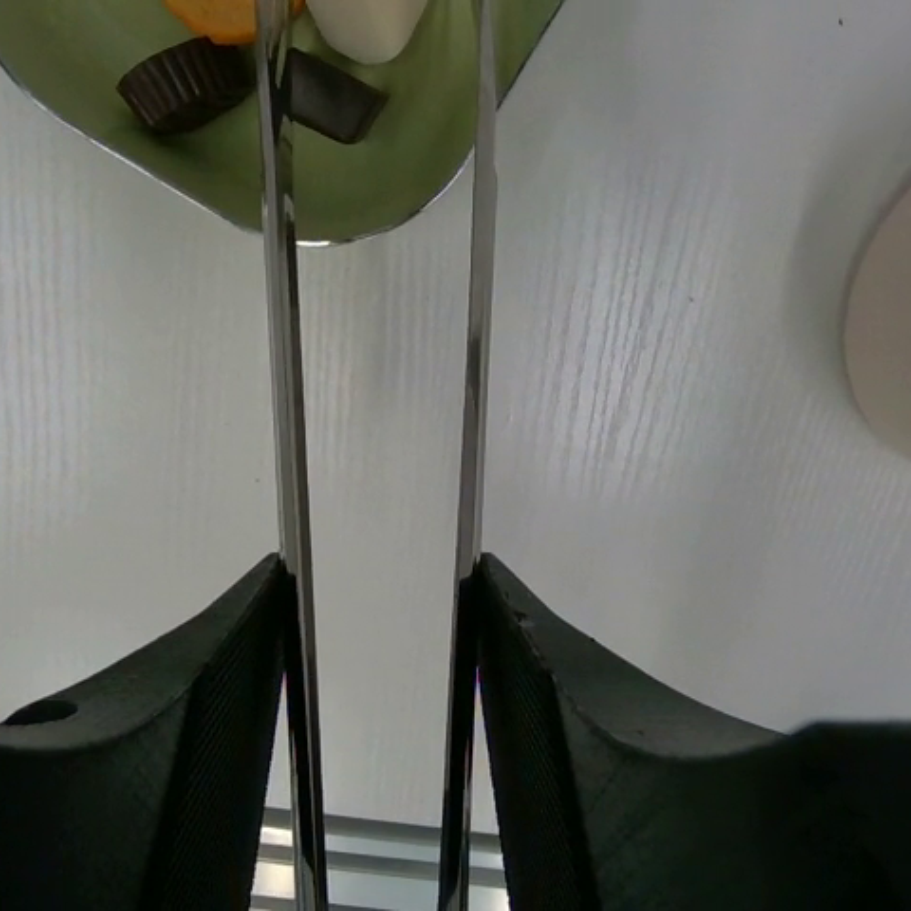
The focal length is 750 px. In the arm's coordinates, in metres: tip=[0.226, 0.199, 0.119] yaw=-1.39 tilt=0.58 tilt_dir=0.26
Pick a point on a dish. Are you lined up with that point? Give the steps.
Dish: at (369, 181)
Where the gripper would land: (397, 430)
Offset right in the picture ≈ -0.008 m
Offset up in the picture ≈ 0.078 m
Picture right, in the arm's axes = (cos(yaw), sin(yaw)) = (cos(-1.39), sin(-1.39)) = (0.180, -0.984)
Picture up, in the arm's axes = (-sin(yaw), cos(yaw)) = (0.984, 0.180)
Move = offset right * picture right + offset up * picture up = -0.008 * (0.180, -0.984) + 0.078 * (0.984, 0.180) = (0.075, 0.022) m
Goal = tip + move = (0.226, 0.199) + (0.075, 0.022) = (0.301, 0.221) m
Length of the move = sqrt(0.075^2 + 0.022^2) = 0.078 m
Lined up (within 0.02 m)? 0.078 >= 0.02, so no
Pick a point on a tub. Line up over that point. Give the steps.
Tub: at (910, 323)
Where the gripper would land: (397, 430)
Offset right in the picture ≈ 0.139 m
Offset up in the picture ≈ 0.044 m
Picture right, in the arm's axes = (cos(yaw), sin(yaw)) = (cos(-1.39), sin(-1.39)) = (0.180, -0.984)
Picture up, in the arm's axes = (-sin(yaw), cos(yaw)) = (0.984, 0.180)
Move = offset right * picture right + offset up * picture up = 0.139 * (0.180, -0.984) + 0.044 * (0.984, 0.180) = (0.068, -0.129) m
Goal = tip + move = (0.226, 0.199) + (0.068, -0.129) = (0.294, 0.070) m
Length of the move = sqrt(0.068^2 + (-0.129)^2) = 0.146 m
Lined up before moving (within 0.02 m)? 0.146 >= 0.02, so no
